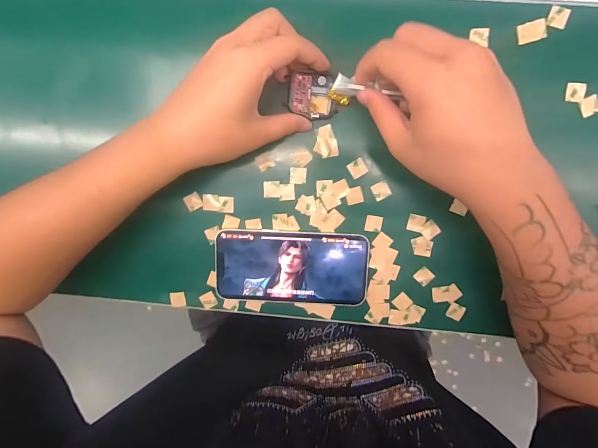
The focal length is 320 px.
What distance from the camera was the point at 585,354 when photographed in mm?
239

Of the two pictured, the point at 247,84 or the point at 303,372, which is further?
the point at 303,372

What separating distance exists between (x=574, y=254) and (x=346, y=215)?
169mm

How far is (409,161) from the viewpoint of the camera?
226mm

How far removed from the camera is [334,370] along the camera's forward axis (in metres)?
0.305

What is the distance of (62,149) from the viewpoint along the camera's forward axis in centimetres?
31.4

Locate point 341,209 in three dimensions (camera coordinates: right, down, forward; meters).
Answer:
(0.040, -0.014, 0.307)

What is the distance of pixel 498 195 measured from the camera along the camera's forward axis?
0.209 meters

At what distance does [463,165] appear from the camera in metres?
0.206

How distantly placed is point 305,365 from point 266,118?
23.1 cm

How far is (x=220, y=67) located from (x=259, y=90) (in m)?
0.030

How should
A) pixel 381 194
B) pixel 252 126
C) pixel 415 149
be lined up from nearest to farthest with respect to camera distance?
1. pixel 415 149
2. pixel 252 126
3. pixel 381 194

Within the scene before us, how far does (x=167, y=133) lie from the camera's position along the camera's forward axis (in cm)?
23.2

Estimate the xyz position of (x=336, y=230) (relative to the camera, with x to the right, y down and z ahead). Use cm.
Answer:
(3.6, 0.6, 31.0)

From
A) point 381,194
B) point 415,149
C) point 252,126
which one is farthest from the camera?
point 381,194

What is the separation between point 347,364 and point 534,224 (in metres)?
0.196

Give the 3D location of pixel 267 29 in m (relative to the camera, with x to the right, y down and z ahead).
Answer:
(-0.023, -0.145, 0.242)

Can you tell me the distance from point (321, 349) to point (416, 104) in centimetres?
23.9

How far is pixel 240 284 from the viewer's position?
31.7 centimetres

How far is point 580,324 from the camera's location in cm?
23.2

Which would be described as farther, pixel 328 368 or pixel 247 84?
pixel 328 368

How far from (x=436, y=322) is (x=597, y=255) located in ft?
0.474

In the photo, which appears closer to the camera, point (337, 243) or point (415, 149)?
point (415, 149)
